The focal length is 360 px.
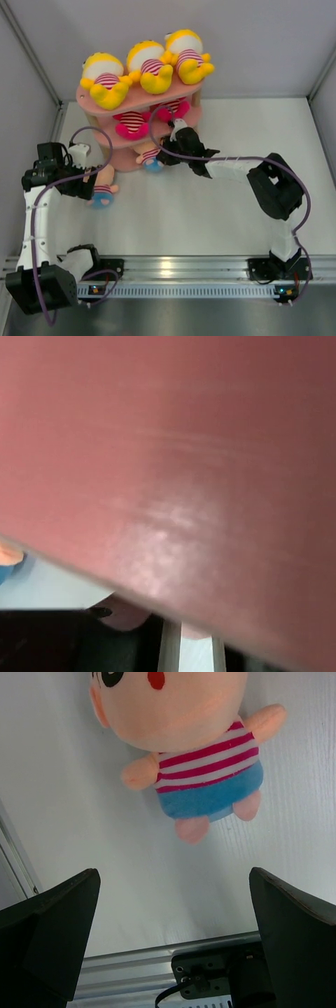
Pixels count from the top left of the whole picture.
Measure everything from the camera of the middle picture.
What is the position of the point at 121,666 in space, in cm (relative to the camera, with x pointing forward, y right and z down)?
(5.0, -0.6, 2.2)

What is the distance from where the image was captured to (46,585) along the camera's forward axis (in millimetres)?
313

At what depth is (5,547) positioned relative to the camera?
0.894 ft

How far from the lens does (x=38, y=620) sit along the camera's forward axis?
36 millimetres

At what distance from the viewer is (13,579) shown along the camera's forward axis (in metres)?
0.338

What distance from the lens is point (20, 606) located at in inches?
12.96

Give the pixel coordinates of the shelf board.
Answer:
(261, 428)

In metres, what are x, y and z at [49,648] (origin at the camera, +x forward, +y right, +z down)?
(0.034, -0.011, 0.013)

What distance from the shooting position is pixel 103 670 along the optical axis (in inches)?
1.62

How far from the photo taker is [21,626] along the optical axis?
0.035 meters

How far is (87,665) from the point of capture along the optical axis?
36 millimetres
